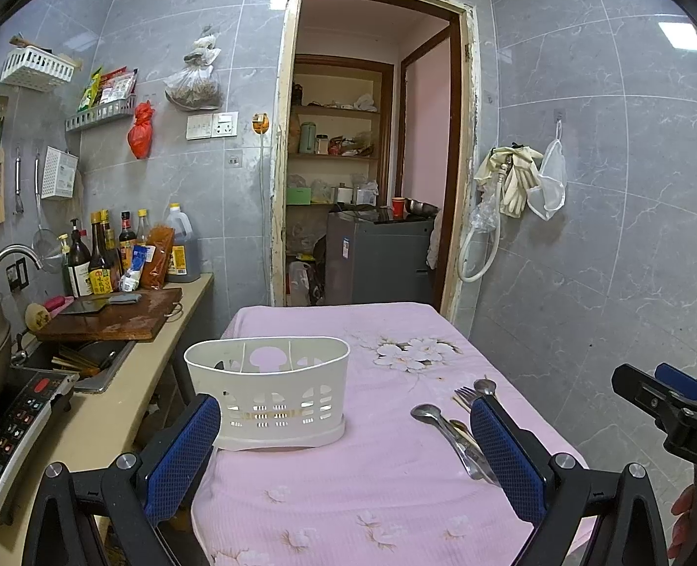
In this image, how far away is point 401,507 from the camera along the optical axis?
24.3 cm

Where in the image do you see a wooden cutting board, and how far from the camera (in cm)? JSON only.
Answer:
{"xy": [115, 313], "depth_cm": 56.0}

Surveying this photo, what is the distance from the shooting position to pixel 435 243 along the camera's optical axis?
1494 millimetres

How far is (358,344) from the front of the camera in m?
0.59

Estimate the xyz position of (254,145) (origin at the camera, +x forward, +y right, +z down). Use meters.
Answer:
(0.870, -0.298, -0.450)

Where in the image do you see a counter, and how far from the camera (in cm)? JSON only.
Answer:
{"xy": [106, 411], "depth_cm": 31.4}

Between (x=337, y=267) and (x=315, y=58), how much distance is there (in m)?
1.60

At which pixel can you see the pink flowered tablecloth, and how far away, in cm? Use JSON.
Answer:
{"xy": [351, 499], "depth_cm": 25.7}

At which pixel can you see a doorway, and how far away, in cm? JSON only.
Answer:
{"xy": [370, 166], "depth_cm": 229.1}

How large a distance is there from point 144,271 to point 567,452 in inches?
42.65

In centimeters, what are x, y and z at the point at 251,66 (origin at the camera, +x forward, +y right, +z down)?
(77.0, -31.1, -72.5)

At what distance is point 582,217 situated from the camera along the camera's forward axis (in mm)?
680

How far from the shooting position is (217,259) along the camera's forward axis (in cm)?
95.1

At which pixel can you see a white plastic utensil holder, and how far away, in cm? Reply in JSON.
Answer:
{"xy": [272, 391], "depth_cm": 29.2}

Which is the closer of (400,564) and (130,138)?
(400,564)

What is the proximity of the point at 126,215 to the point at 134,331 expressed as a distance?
0.52m

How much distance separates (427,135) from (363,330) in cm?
150.3

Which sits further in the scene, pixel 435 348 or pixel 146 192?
pixel 146 192

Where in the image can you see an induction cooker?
(12, 435)

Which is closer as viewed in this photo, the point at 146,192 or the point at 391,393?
the point at 391,393

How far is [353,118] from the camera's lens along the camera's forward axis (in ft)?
7.05

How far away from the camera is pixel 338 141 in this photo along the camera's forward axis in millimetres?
2147

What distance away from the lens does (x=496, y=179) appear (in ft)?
3.08
